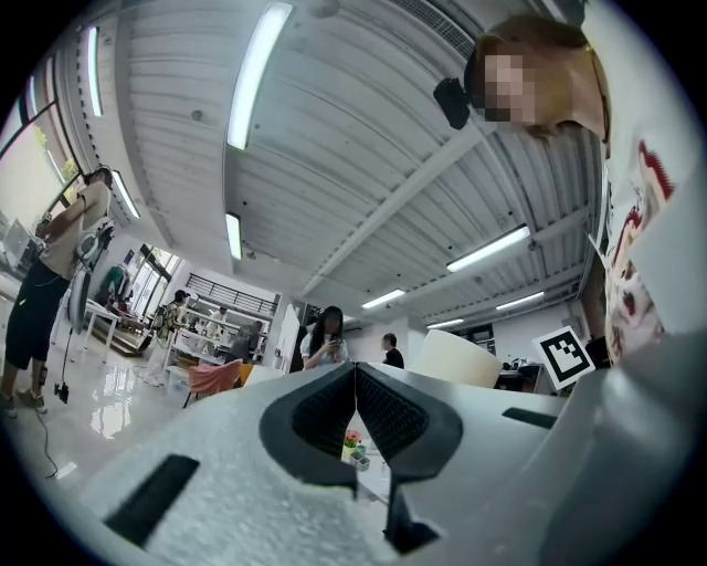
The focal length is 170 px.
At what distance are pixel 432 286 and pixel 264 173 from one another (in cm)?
369.2

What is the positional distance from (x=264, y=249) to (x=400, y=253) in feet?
8.604

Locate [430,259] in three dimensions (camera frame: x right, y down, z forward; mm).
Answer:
(1390, -389, 2799)

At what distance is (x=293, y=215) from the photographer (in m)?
2.282

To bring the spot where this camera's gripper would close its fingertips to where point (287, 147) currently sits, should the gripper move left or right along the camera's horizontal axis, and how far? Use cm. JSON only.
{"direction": "left", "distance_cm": 69.7}

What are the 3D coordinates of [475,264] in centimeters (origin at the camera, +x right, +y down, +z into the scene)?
(231.5, -30.5, 270.5)

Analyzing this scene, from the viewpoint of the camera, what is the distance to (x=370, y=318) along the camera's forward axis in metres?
5.611

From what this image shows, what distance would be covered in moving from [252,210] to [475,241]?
3.517 m

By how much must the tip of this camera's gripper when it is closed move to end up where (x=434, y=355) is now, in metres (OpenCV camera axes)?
(0.069, 0.017, 0.029)

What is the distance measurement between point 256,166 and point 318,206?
0.936 metres

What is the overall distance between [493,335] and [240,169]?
7.800 m

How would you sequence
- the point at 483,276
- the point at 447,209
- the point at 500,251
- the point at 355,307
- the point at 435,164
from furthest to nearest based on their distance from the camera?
the point at 355,307
the point at 483,276
the point at 500,251
the point at 447,209
the point at 435,164

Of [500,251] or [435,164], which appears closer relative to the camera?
[435,164]

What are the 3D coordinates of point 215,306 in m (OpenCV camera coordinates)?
(-3.369, 0.639, 3.405)

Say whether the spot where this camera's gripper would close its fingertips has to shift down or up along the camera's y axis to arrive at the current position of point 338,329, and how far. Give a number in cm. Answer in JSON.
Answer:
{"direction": "down", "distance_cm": 40.5}

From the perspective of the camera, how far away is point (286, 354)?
5849 millimetres

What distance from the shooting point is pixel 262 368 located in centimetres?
65.8

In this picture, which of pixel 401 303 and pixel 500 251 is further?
pixel 401 303

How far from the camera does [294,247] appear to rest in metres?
2.952

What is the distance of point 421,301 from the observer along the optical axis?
432.8 centimetres

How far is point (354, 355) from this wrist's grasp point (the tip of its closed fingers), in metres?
6.420

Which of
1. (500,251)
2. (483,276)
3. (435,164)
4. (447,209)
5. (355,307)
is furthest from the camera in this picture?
(355,307)

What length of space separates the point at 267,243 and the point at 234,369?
2.229m

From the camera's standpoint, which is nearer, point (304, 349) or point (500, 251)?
point (304, 349)

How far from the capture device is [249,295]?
236.93 inches

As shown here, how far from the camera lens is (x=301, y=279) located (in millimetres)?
4061

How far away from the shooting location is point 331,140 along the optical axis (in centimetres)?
136.1
